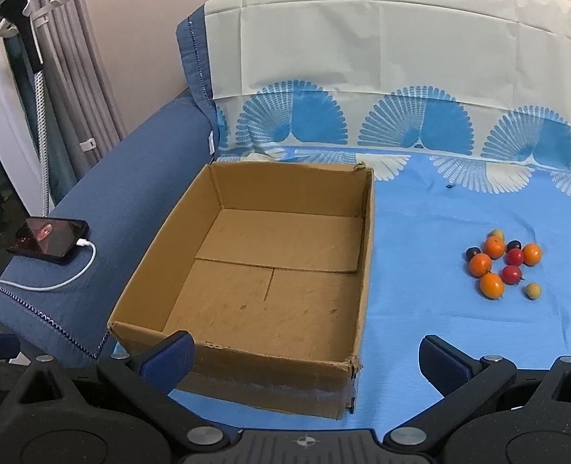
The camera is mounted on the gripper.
> What's nearer the camera in this picture, pixel x=137, y=59 or the empty open cardboard box at x=366, y=279?
The empty open cardboard box at x=366, y=279
> How far off is the phone at x=48, y=241 from whoever took this picture in centimeters?
42.4 centimetres
> Please tell me the depth of pixel x=415, y=313 as seen from the camera. Use centimeters.
46.1 centimetres
> From the camera's point of view, is pixel x=516, y=95 more than 100 centimetres away? (yes/no)
No
